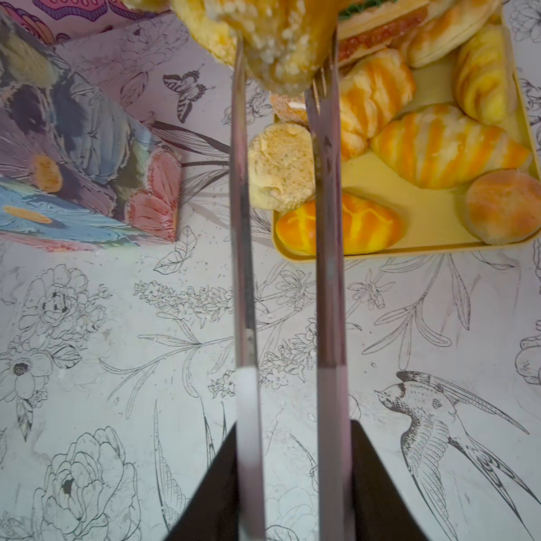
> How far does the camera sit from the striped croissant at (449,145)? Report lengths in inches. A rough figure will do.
It's 11 in away.
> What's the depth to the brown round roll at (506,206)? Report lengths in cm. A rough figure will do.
It's roughly 26 cm from the lens.
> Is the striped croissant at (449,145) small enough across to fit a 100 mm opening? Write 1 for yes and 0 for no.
1
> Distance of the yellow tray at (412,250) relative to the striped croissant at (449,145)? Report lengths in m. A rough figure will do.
They're about 0.10 m apart.
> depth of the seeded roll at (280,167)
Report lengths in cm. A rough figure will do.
Somewhere near 31 cm.
